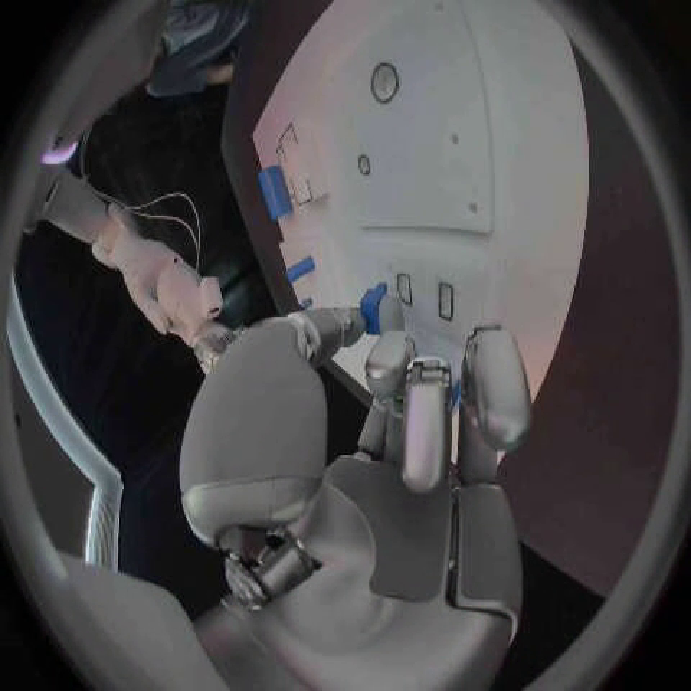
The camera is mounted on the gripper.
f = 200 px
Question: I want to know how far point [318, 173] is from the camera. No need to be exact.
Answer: 16 centimetres

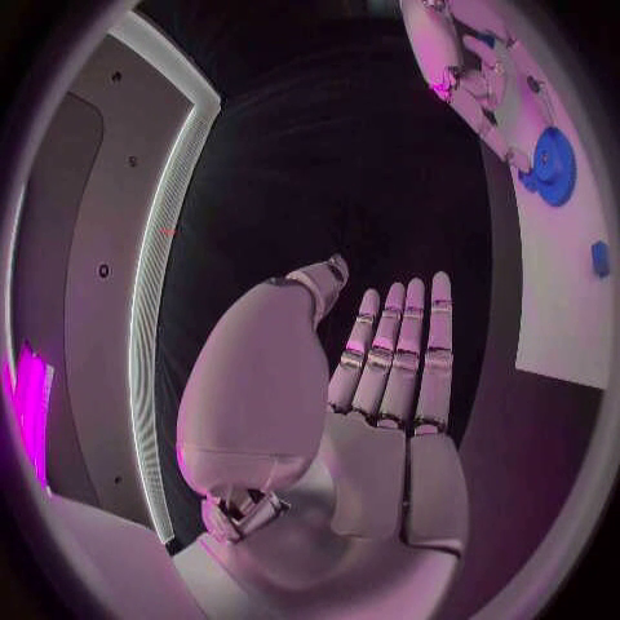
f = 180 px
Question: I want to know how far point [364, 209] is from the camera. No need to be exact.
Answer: 50 centimetres

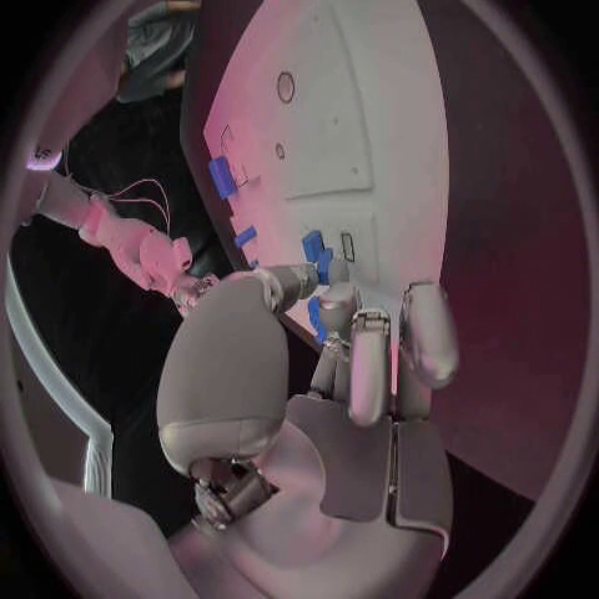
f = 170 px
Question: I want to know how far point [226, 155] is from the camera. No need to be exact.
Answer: 21 centimetres

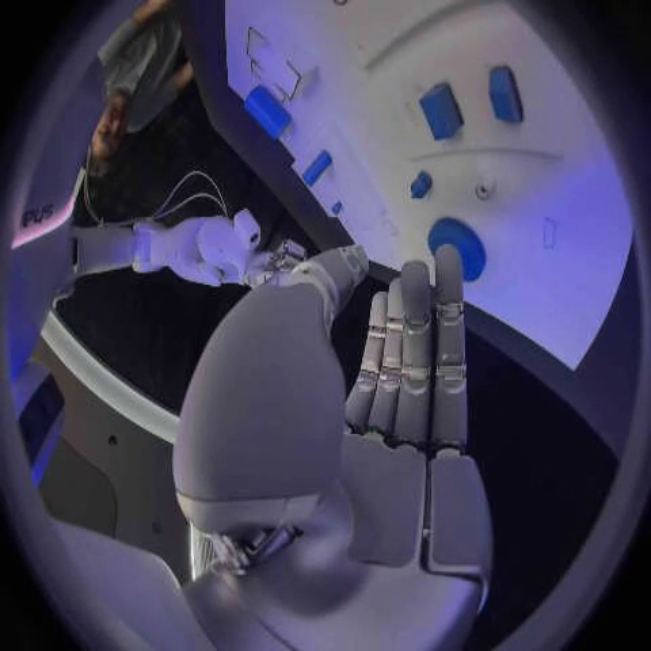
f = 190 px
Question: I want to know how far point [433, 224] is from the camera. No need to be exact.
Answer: 15 centimetres

